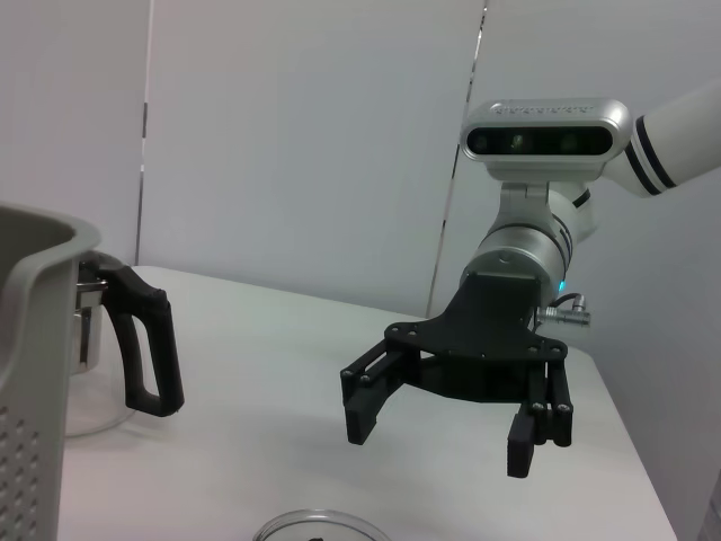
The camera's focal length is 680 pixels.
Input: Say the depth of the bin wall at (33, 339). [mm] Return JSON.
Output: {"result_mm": 245}
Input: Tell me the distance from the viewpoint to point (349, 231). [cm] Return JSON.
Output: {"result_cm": 86.6}
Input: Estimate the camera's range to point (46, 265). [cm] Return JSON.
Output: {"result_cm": 23.8}
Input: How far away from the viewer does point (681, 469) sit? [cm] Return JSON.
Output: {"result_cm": 88.2}
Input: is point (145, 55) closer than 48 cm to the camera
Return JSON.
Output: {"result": false}
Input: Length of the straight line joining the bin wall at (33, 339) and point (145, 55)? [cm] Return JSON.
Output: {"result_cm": 65.9}
